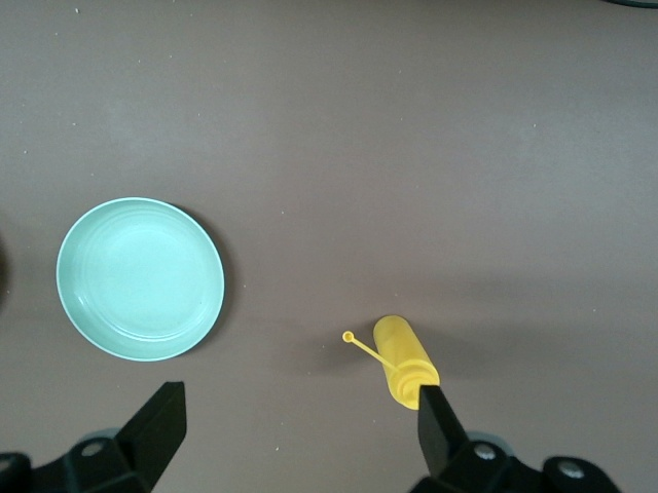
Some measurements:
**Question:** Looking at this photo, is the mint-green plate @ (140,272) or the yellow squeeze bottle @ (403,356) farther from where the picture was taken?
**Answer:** That's the mint-green plate.

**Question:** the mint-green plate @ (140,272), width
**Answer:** Probably around 7.8 inches.

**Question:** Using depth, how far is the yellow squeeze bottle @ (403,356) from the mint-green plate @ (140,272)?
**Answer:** ~13.0 inches

